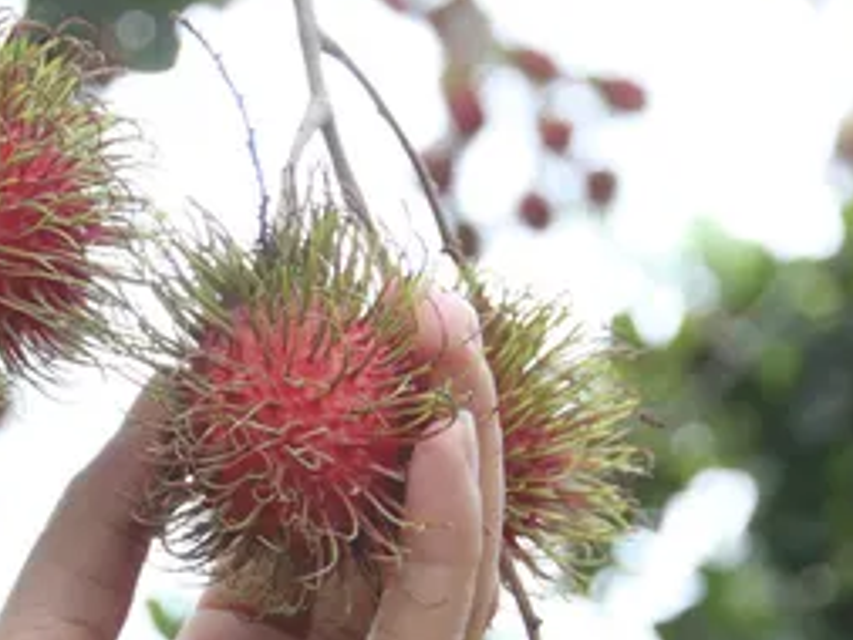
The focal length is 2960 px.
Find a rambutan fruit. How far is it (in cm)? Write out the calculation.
Position in the image: (291, 405)
Endpoints: (271, 611), (308, 207)
Size in the image = √((308 − 271)² + (611 − 207)²) = 406 px
Physical size ≈ 6.4 cm
Distance from the camera = focal length × physical size ÷ size in the image = 2960 × 6.4 ÷ 406 = 46.7 cm
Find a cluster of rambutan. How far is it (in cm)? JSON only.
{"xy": [203, 314], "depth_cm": 47.4}
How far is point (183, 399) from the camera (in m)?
0.474
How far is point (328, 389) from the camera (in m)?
0.463
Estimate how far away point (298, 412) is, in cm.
46.2
